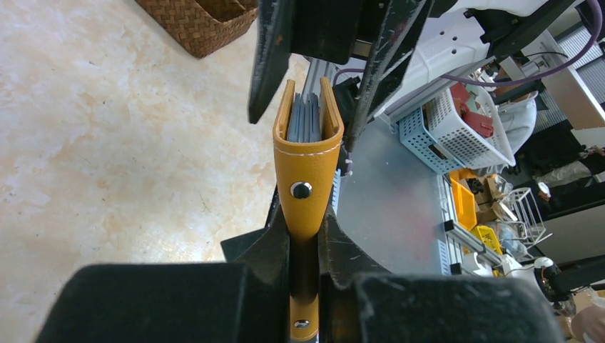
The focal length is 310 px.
Of the point at (402, 214) and the flat mustard-orange card holder at pixel (307, 161), which is a longer way from the camera?
=> point at (402, 214)
Depth of the point at (447, 98) from the viewer? (Unit: cm) Roughly is fine.
=> 80
Is the point at (250, 67) in front of the point at (90, 24), as seen from the camera? (Y/N)
=> N
